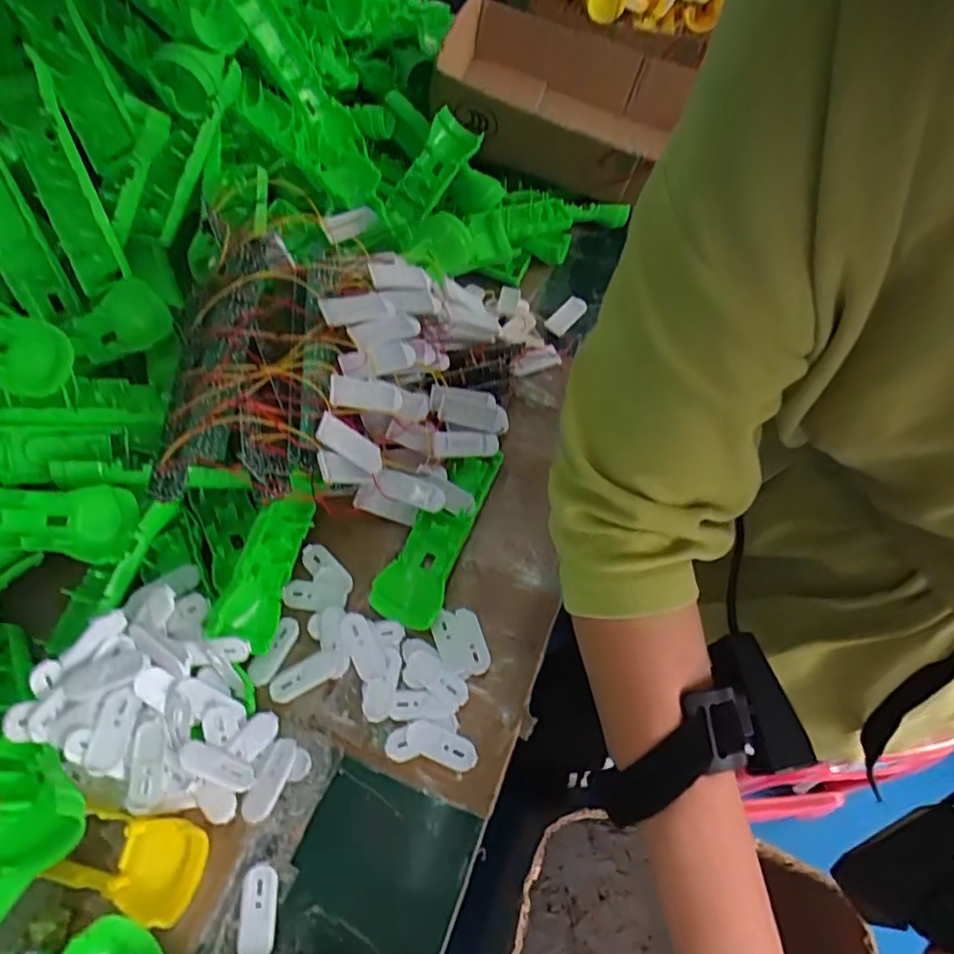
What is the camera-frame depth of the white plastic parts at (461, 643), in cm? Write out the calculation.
Edges: (444, 610), (468, 678)
Real span across the line of sight ≈ 5.3 cm
Span in the image = √((468 − 444)² + (678 − 610)²) = 72 px
Focal length ≈ 580 px
Depth = focal length × real span / span in the image = 580 × 5.3 / 72 = 42.7 cm
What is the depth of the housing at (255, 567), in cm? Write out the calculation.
Edges: (311, 501), (252, 654)
Real span across the line of sight ≈ 11.3 cm
Span in the image = √((311 − 252)² + (654 − 501)²) = 164 px
Depth = focal length × real span / span in the image = 580 × 11.3 / 164 = 40.0 cm
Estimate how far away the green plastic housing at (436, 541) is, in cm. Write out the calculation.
Edges: (500, 451), (418, 631)
Real span across the line of sight ≈ 15.6 cm
Span in the image = √((500 − 418)² + (631 − 451)²) = 198 px
Depth = focal length × real span / span in the image = 580 × 15.6 / 198 = 45.7 cm
